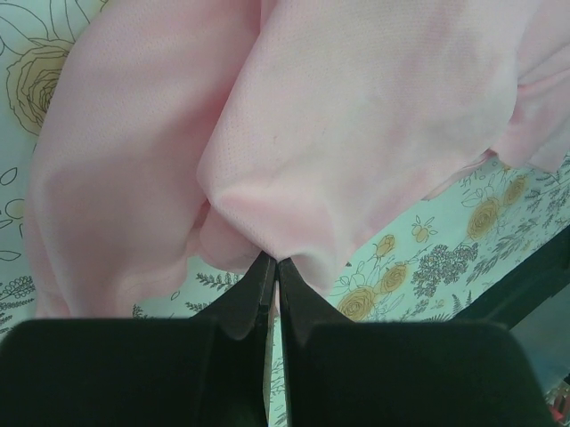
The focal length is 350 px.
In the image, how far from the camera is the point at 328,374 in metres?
0.031

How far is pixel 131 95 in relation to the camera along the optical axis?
0.470ft

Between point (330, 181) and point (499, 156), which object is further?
point (499, 156)

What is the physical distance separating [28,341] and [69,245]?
0.476ft

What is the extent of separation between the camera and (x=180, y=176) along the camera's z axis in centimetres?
17.2

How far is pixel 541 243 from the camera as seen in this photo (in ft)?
1.288

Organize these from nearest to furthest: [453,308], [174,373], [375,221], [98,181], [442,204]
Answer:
[174,373]
[98,181]
[375,221]
[442,204]
[453,308]

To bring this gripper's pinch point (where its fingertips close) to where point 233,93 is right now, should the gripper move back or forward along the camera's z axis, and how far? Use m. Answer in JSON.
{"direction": "back", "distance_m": 0.020}

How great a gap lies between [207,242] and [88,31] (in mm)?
97

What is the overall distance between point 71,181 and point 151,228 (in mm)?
42

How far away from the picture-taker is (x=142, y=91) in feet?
0.476

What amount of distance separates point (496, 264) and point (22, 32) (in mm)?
417

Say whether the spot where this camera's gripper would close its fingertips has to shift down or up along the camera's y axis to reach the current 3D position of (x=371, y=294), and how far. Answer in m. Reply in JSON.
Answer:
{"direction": "down", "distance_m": 0.045}

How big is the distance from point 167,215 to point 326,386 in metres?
0.157

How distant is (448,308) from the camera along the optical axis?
354 mm

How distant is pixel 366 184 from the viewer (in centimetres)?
19.2

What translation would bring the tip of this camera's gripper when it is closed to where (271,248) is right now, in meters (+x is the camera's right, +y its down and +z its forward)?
(-0.001, -0.005, -0.011)

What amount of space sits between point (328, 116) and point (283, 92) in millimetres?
28

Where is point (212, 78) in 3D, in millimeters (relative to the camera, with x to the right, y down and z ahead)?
(-30, -63, 158)

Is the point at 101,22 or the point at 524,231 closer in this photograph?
the point at 101,22

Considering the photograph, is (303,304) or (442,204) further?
(442,204)

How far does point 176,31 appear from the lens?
142mm

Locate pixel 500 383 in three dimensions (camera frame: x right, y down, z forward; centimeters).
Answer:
(1.9, 1.4, 3.0)

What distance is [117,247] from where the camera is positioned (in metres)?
0.170

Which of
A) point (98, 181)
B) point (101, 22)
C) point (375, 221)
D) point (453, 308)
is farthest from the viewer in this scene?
point (453, 308)

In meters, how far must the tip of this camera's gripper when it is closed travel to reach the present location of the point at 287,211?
0.021

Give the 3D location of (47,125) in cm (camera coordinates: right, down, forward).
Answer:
(-8.9, -3.5, 13.3)
